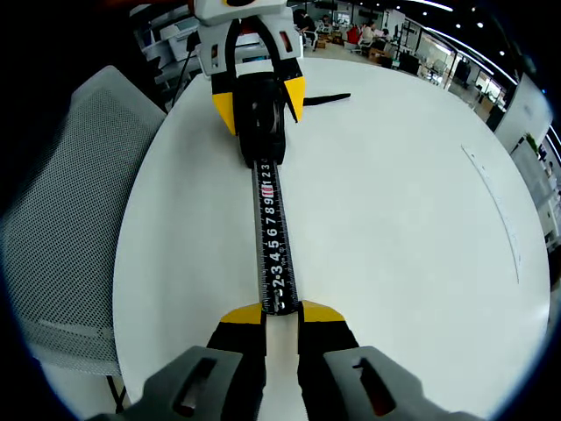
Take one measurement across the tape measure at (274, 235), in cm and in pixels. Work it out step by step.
Actual span ~ 2.3 cm
Endpoints: (257, 238), (287, 234)
Span in pixels = sqrt((287 - 257)**2 + (238 - 234)**2) = 30 px
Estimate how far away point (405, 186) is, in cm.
17.1
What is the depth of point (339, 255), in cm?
14.0
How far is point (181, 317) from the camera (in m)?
0.117
